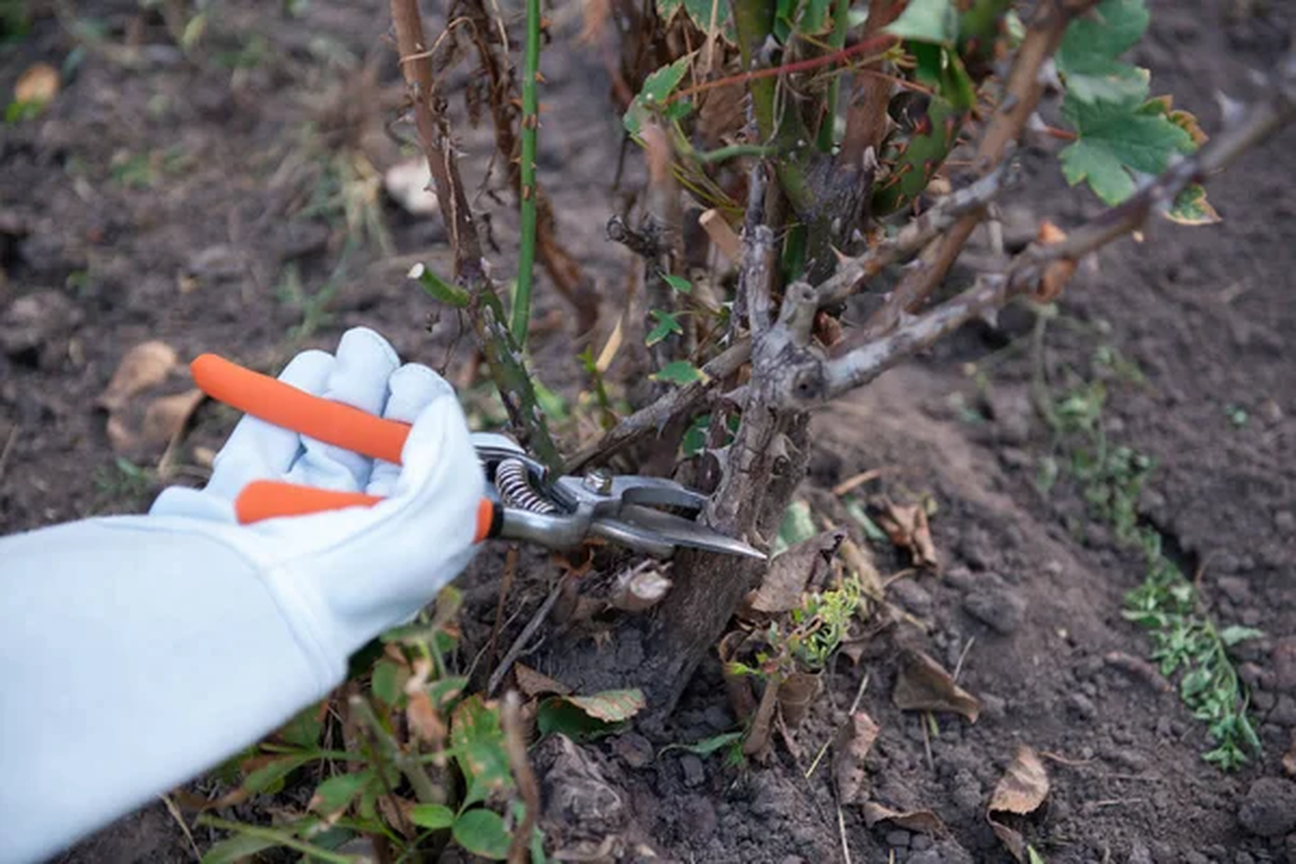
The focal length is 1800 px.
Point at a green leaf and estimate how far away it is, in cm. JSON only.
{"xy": [1117, 145], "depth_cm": 60.4}
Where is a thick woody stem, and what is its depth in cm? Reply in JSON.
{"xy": [1050, 255], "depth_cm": 58.9}
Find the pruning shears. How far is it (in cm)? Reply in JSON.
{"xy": [502, 463], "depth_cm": 67.6}
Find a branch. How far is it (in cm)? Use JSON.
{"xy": [763, 314], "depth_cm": 64.9}
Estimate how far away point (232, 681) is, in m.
0.580
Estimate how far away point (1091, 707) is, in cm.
79.2
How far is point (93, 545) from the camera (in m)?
0.605
